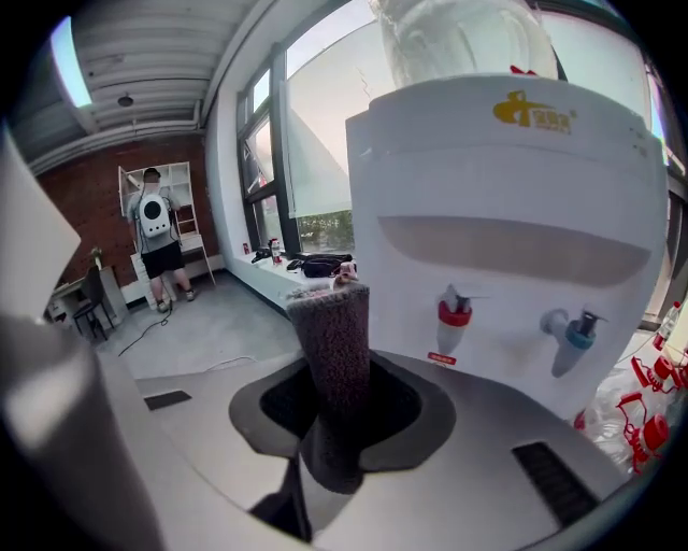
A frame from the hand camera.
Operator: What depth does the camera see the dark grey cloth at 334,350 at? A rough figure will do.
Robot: ~68 millimetres
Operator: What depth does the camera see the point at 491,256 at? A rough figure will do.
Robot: ~92 millimetres
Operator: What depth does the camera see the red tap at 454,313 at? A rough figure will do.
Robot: ~108 millimetres
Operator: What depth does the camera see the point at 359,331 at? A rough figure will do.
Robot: ~72 millimetres
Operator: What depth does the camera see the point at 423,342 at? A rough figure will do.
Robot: ~158 millimetres
